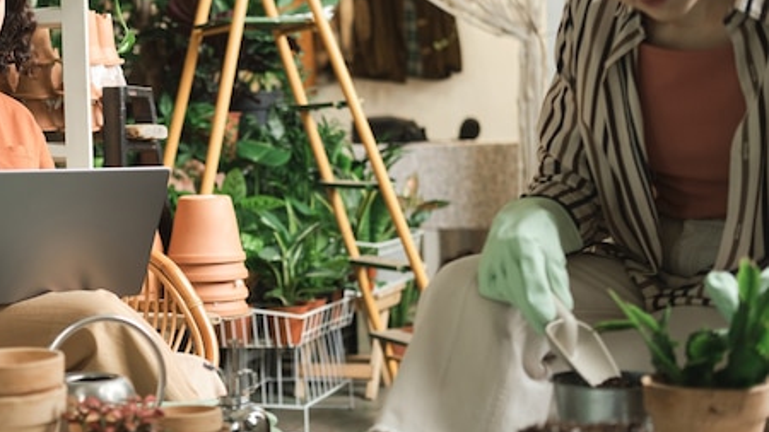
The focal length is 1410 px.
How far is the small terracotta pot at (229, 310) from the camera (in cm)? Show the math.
Edge pixels: (206, 312), (250, 308)
Actual size ≈ 11.5 cm
Size in pixels = √((250 - 206)² + (312 - 308)²) = 44 px
Depth = focal length · actual size / size in pixels = 1410 · 11.5 / 44 = 368.5 cm
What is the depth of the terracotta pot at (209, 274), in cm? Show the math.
Edge pixels: (184, 274), (248, 271)
Actual size ≈ 16.3 cm
Size in pixels = √((248 - 184)² + (274 - 271)²) = 64 px
Depth = focal length · actual size / size in pixels = 1410 · 16.3 / 64 = 359.1 cm
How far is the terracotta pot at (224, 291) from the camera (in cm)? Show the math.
Edge pixels: (196, 293), (248, 290)
Actual size ≈ 13.4 cm
Size in pixels = √((248 - 196)² + (293 - 290)²) = 52 px
Depth = focal length · actual size / size in pixels = 1410 · 13.4 / 52 = 363.3 cm
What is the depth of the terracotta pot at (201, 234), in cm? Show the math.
Edge pixels: (167, 253), (245, 253)
Actual size ≈ 19.8 cm
Size in pixels = 245 - 167 = 78 px
Depth = focal length · actual size / size in pixels = 1410 · 19.8 / 78 = 357.9 cm
